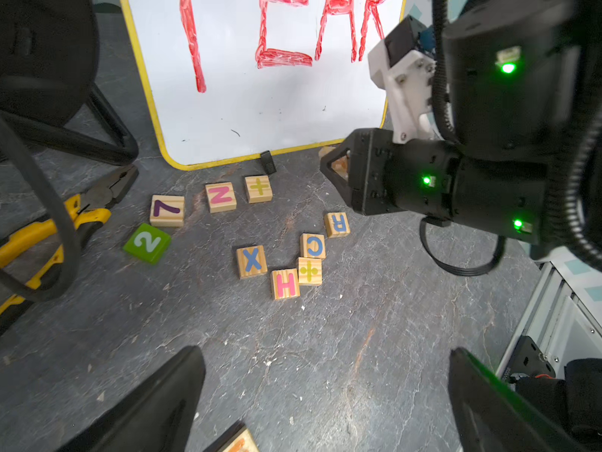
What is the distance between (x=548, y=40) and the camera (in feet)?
0.283

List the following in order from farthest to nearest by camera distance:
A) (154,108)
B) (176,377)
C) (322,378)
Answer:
(322,378) > (154,108) > (176,377)

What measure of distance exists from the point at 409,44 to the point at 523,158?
0.137m

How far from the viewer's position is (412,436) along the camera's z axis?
28.2 cm

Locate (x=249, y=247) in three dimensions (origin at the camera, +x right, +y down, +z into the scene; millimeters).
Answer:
(-57, 22, 294)

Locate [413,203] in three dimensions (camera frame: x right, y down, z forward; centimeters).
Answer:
(9.0, -1.7, 19.3)

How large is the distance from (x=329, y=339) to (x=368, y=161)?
0.655ft

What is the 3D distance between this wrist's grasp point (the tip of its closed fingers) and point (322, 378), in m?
0.211

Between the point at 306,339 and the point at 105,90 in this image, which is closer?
the point at 306,339

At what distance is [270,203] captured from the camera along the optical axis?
340mm

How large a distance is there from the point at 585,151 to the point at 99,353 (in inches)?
13.56

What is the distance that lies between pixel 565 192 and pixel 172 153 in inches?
12.31

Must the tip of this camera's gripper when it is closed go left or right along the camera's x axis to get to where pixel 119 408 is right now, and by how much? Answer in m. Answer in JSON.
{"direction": "left", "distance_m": 0.056}

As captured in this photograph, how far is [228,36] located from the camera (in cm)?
25.5

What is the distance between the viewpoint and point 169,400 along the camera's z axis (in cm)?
8.3

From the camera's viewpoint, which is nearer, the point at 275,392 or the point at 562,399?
the point at 275,392

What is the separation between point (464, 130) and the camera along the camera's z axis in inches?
4.75

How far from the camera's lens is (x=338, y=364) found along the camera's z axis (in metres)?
0.287

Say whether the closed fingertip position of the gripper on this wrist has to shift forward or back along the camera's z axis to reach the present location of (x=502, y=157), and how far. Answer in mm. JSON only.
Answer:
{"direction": "forward", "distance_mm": 20}

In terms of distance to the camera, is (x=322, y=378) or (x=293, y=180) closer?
(x=322, y=378)

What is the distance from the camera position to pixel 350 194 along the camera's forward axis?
220 millimetres

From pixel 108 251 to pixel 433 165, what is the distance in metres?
0.303

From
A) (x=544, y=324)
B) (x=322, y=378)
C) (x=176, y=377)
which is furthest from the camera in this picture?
(x=544, y=324)

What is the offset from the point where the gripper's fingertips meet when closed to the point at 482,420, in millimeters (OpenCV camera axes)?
(46, 7, -24)

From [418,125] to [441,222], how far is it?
0.081 meters

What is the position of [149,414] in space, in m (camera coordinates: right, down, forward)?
(-0.041, 0.048, 0.074)

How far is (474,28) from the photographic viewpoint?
0.332 ft
